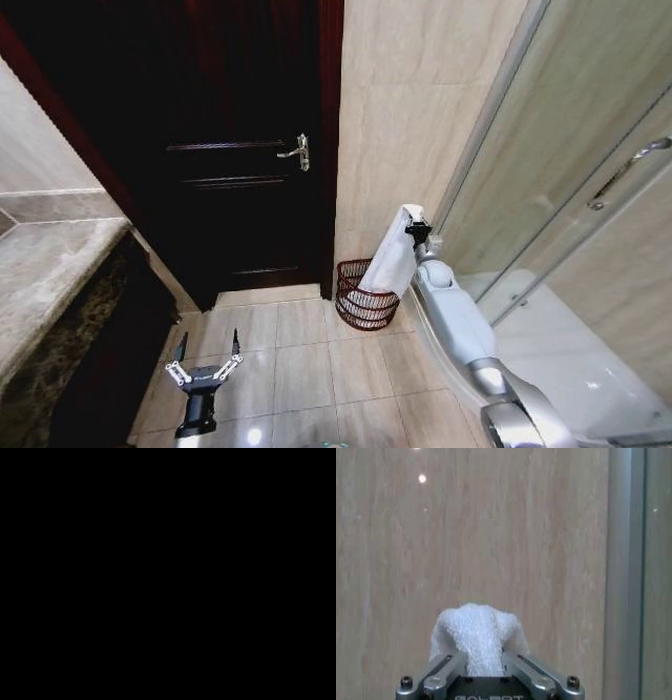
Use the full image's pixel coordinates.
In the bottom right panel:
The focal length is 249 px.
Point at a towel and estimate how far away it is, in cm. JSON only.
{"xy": [474, 636], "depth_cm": 17.8}
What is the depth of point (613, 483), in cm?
38.9
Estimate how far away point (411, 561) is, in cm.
34.8
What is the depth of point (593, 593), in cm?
38.5
